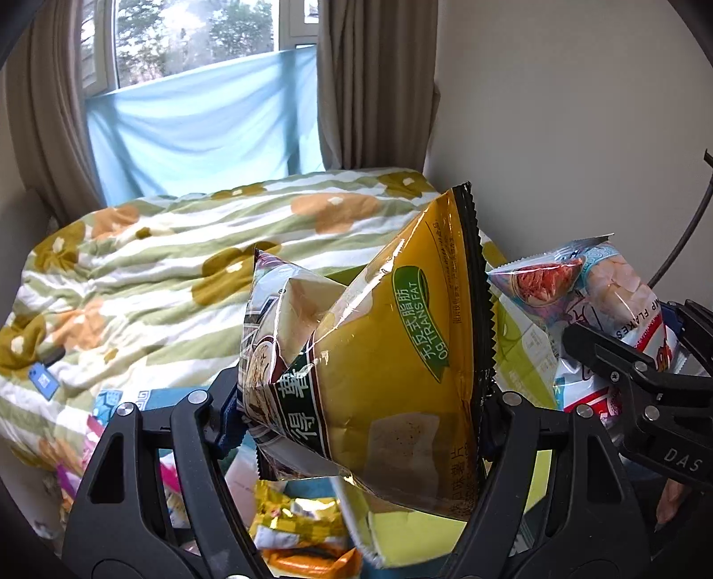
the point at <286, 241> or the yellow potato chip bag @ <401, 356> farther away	point at <286, 241>
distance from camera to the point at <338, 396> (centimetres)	7
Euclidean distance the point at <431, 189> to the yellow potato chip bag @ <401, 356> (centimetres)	111
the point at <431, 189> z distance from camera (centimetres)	108
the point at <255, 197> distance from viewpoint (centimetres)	97
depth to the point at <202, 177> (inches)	46
